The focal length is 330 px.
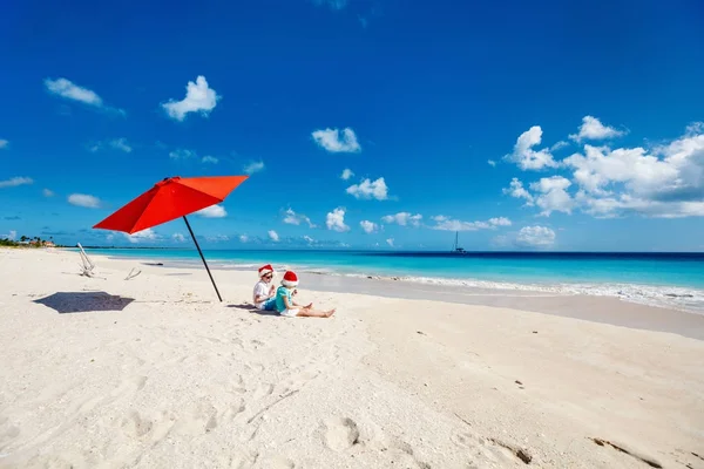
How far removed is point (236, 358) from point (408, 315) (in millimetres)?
4615

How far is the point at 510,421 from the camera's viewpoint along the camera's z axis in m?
3.23

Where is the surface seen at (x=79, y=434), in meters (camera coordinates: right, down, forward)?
(-2.32, 1.70, 2.84)

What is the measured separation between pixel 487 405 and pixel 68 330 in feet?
21.4

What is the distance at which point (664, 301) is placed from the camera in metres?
11.8

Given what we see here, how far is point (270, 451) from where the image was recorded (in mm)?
2656

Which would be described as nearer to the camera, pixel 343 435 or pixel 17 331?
pixel 343 435

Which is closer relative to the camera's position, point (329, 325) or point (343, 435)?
point (343, 435)

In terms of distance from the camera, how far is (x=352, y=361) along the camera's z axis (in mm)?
4656

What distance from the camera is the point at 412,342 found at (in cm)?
567

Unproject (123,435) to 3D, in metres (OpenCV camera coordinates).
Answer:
(-1.95, 1.72, 2.86)

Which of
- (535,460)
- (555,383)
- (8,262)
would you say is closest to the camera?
(535,460)

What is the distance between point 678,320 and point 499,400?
28.2ft

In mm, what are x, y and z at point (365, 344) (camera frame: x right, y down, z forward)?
(222, 1807, 5504)

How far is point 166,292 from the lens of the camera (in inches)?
395

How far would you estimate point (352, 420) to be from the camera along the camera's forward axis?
121 inches

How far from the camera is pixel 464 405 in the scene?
351cm

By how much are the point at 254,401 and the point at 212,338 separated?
241cm

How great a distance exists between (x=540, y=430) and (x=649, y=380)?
285 cm

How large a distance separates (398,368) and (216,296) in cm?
728

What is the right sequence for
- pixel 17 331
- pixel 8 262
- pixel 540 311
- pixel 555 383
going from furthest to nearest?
pixel 8 262 → pixel 540 311 → pixel 17 331 → pixel 555 383

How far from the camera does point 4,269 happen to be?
45.7ft
